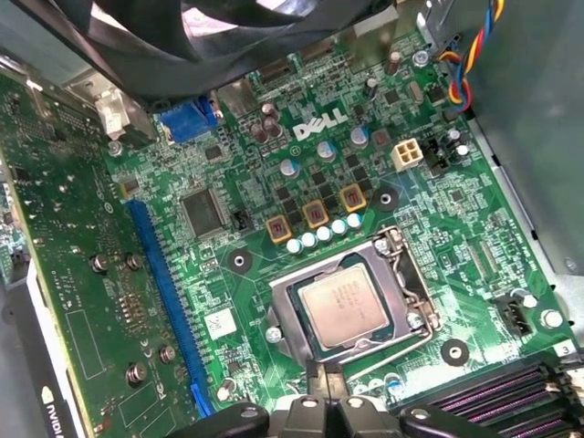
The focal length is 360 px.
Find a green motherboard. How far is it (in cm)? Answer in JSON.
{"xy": [235, 201], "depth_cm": 17.7}
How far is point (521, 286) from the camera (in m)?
0.160
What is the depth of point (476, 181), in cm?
16.6
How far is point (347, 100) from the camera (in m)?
0.176
